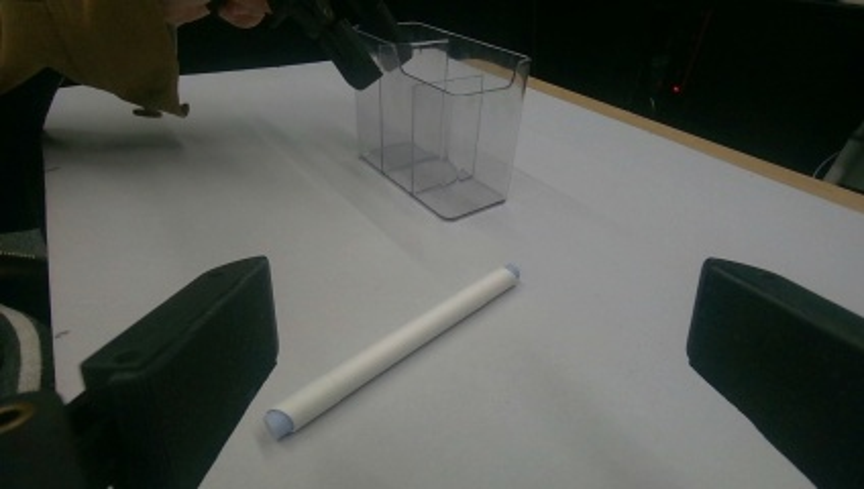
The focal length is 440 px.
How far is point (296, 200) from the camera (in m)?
0.313
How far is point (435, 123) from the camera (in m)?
0.270
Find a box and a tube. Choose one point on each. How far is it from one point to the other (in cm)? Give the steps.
Box: at (449, 117), depth ≈ 26.1 cm
Tube: at (394, 345), depth ≈ 19.8 cm
Gap in the image plane ≈ 12.3 cm
Depth gap = 26.1 - 19.8 = 6.3 cm
Straight-line distance = √(gap in the image plane² + depth gap²) = √(12.3² + 6.3²) = 13.8 cm
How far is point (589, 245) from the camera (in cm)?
29.1
